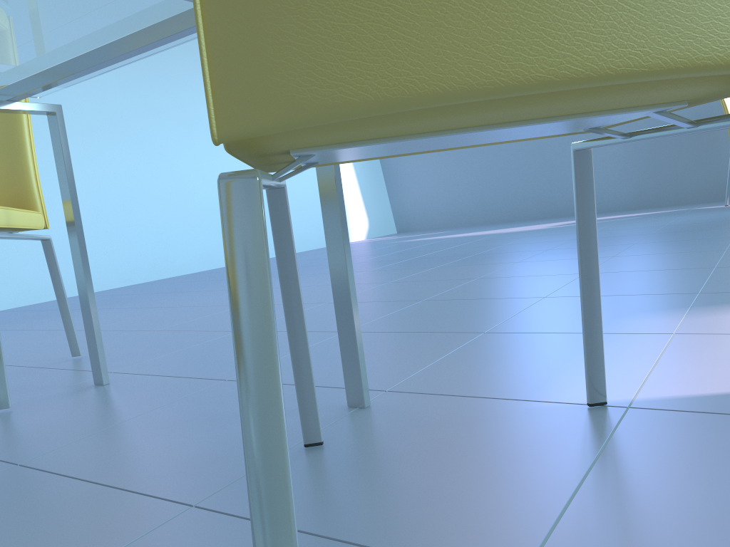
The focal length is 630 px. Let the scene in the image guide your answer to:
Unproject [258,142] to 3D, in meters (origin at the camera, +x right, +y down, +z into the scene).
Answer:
(-0.06, -0.08, 0.38)

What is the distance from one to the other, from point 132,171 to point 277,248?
344cm

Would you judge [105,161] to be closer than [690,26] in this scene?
No

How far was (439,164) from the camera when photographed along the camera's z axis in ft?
18.9

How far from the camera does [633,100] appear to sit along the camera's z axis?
0.40 meters

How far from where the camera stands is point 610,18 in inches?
13.1

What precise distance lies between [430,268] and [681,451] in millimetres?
1982

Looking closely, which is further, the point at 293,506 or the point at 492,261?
the point at 492,261

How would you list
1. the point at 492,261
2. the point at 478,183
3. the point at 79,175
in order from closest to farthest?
1. the point at 492,261
2. the point at 79,175
3. the point at 478,183

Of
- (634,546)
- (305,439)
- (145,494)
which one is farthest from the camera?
(305,439)

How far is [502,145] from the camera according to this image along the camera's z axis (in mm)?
5404

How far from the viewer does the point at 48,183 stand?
3443 millimetres

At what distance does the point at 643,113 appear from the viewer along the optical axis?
471 millimetres

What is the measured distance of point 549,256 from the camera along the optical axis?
8.22 feet

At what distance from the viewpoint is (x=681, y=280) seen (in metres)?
1.61

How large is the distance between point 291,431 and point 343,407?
103 millimetres

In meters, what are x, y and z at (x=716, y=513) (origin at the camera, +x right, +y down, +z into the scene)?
(0.29, 0.20, 0.52)

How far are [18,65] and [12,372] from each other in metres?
0.83

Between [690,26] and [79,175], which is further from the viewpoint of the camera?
[79,175]

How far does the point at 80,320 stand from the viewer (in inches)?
93.2

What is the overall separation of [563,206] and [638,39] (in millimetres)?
5106

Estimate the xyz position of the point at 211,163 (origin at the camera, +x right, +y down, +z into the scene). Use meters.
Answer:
(-1.05, -0.76, 4.34)

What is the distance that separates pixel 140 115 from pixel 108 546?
3.72 meters
